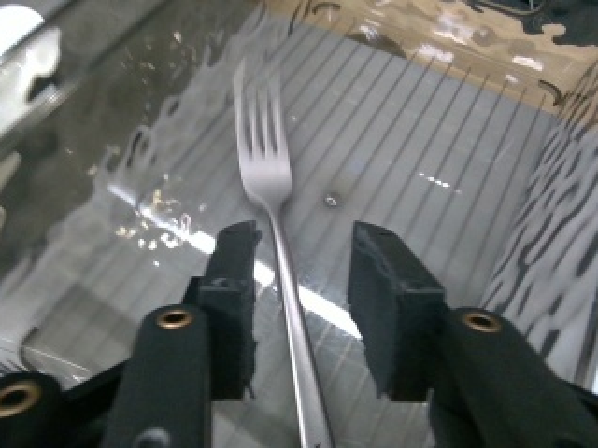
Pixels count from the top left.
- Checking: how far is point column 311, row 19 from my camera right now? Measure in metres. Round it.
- 0.25 m.
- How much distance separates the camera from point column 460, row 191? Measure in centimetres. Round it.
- 20 cm.
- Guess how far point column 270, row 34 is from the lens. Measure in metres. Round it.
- 0.23 m.
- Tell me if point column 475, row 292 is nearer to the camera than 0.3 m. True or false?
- True.
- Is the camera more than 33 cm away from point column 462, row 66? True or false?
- False.
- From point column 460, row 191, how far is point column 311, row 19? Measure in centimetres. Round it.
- 14 cm.
